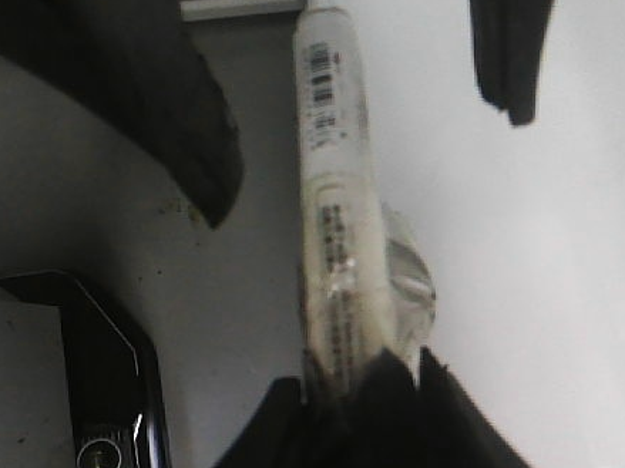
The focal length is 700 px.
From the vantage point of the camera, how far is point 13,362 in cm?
73.7

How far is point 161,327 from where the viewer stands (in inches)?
42.39

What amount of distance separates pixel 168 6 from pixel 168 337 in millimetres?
1007

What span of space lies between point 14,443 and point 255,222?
0.535 meters

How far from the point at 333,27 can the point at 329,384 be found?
75 millimetres

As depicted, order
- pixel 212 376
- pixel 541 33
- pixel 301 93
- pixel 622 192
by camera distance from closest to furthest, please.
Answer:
pixel 541 33
pixel 301 93
pixel 622 192
pixel 212 376

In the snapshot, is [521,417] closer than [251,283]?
Yes

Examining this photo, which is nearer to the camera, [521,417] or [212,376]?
[521,417]

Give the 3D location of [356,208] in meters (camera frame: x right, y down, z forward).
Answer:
(0.008, -0.005, 0.129)

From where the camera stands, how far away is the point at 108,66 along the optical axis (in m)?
0.106

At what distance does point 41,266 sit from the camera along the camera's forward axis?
1.082 m

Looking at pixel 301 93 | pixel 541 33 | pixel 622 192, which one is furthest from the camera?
pixel 622 192

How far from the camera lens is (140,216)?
1130 mm

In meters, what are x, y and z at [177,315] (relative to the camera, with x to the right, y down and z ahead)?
(-0.206, 0.124, 1.086)

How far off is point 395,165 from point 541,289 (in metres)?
0.125

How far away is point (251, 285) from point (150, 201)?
0.693ft

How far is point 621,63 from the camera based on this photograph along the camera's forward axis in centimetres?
32.0

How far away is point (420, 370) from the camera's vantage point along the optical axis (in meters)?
0.117

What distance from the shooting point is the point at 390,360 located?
118mm

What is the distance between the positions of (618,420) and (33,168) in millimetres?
1013

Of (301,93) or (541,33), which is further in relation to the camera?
(301,93)

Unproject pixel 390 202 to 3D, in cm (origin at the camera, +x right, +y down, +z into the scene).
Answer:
(4.9, -2.0, 43.4)

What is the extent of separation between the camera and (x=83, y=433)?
2.808ft
